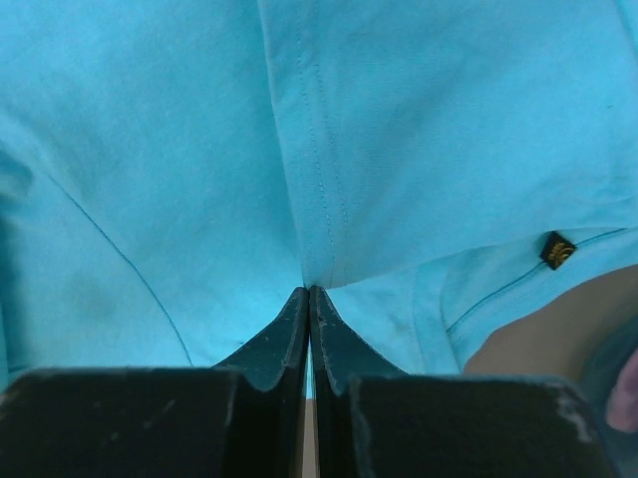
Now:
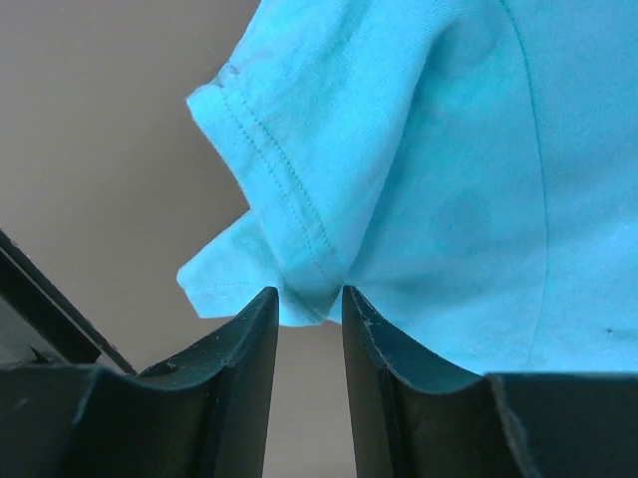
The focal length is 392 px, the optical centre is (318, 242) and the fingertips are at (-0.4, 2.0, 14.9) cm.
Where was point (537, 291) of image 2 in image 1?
[162, 318]
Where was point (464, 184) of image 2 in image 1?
[70, 270]
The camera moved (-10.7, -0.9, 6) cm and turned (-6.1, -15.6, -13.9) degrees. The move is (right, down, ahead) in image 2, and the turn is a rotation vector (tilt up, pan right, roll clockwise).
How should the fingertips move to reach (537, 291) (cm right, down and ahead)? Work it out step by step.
Match in image 1: (162, 318)
Lens distortion: small
Corrected for the turn = (162, 318) rotated by (6.1, 15.6, 13.9) degrees = (269, 248)
Shift in x = 269 - 537 = -268 px
Pixels from centre = 269 - 318 = -49 px
Depth = (focal length · move right - pixels from centre · move ahead) / shift = (392 · (-10.7) - (-49) · 6) / (-268) = (-4194.4 - (-294)) / (-268) = -3900.4 / (-268) = 14.6 cm
Right of the camera = (x - centre x) · depth / focal length = (537 - 318) · 14.6 / 392 = 8.2 cm
Down from the camera = (y - centre y) · depth / focal length = (291 - 242) · 14.6 / 392 = 1.8 cm
Offset = (right, down, depth) - fingertips = (8.2, 1.8, 14.6) - (-0.4, 2.0, 14.9) = (8.6, -0.2, -0.3) cm
Between the fingers? no
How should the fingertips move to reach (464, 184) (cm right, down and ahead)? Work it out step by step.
Match in image 1: (70, 270)
Lens distortion: small
Corrected for the turn = (70, 270) rotated by (6.1, 15.6, 13.9) degrees = (204, 186)
Shift in x = 204 - 464 = -260 px
Pixels from centre = 204 - 318 = -114 px
Depth = (focal length · move right - pixels from centre · move ahead) / shift = (392 · (-10.7) - (-114) · 6) / (-260) = (-4194.4 - (-684)) / (-260) = -3510.4 / (-260) = 13.5 cm
Right of the camera = (x - centre x) · depth / focal length = (464 - 318) · 13.5 / 392 = 5.0 cm
Down from the camera = (y - centre y) · depth / focal length = (184 - 242) · 13.5 / 392 = -2.0 cm
Offset = (right, down, depth) - fingertips = (5.0, -2.0, 13.5) - (-0.4, 2.0, 14.9) = (5.4, -4.0, -1.4) cm
Between the fingers? no
